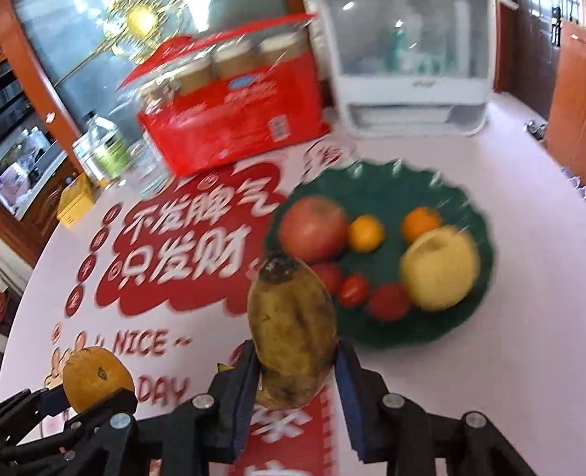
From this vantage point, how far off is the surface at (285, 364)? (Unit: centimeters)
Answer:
Roughly 9.6 centimeters from the viewpoint.
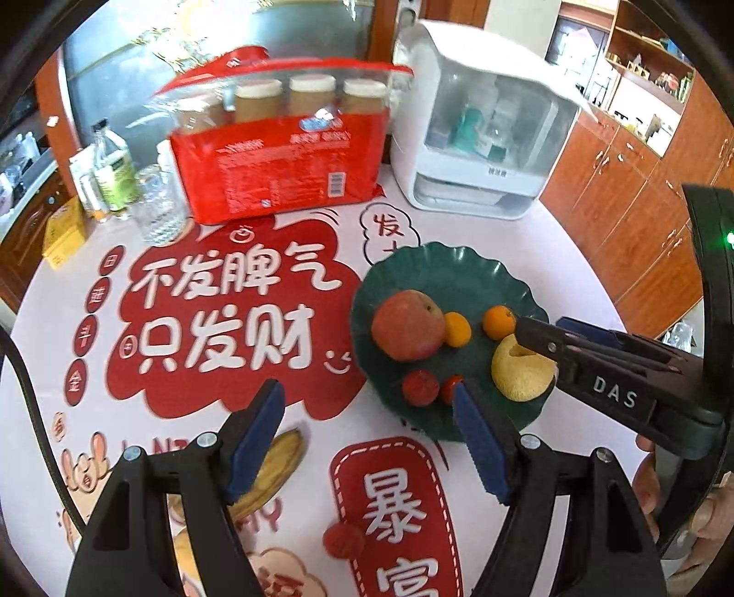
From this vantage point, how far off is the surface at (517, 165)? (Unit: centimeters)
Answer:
Roughly 34.1 centimeters from the viewpoint.
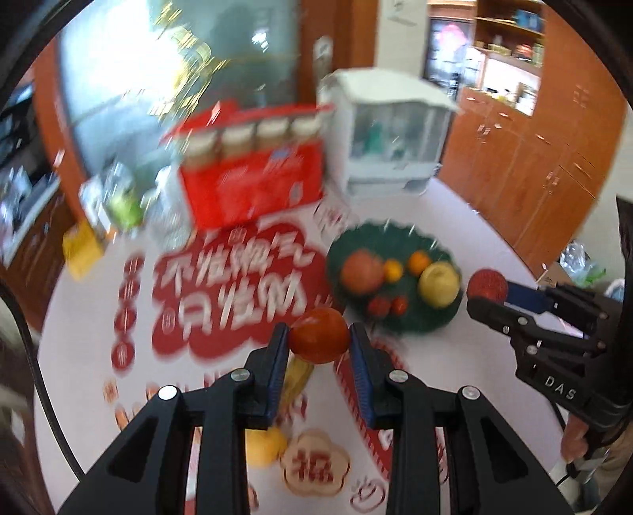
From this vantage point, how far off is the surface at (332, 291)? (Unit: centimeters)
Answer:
Roughly 38.6 centimeters from the viewpoint.
